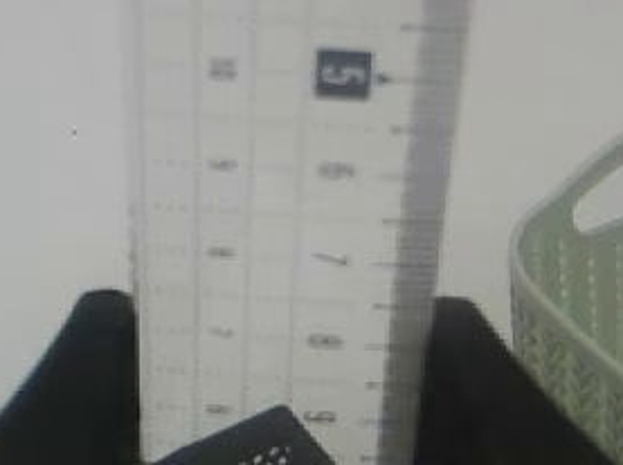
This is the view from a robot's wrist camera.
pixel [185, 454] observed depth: 118 mm
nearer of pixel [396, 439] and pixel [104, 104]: pixel [396, 439]
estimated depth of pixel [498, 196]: 454 mm
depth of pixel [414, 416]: 103 mm
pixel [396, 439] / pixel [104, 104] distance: 447 mm
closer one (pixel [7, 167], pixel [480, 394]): pixel [480, 394]
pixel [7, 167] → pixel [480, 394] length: 416 mm
